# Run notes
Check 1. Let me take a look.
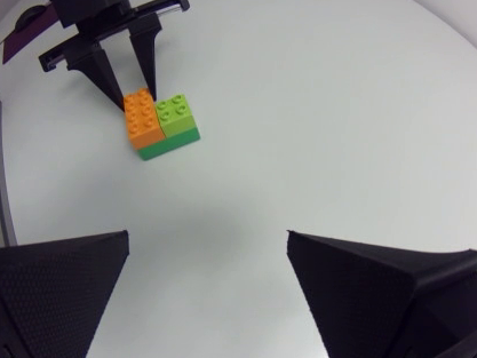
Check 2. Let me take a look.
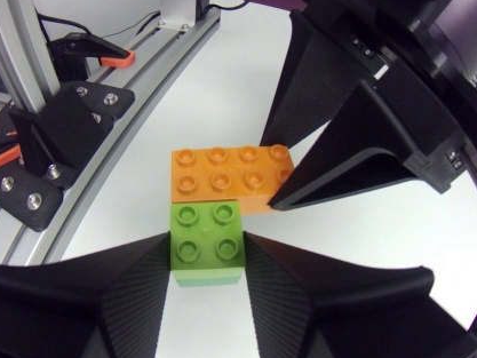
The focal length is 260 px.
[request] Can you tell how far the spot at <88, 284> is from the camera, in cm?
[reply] about 4.2 centimetres
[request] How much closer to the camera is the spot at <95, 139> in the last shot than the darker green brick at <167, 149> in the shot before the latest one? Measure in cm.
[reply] 6.6 centimetres
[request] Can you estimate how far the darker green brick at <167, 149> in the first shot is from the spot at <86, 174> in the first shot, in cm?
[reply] about 10.2 centimetres
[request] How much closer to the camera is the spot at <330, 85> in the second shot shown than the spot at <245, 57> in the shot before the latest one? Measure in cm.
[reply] 19.4 centimetres
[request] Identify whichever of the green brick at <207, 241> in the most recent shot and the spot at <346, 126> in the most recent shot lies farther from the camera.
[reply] the green brick at <207, 241> in the most recent shot
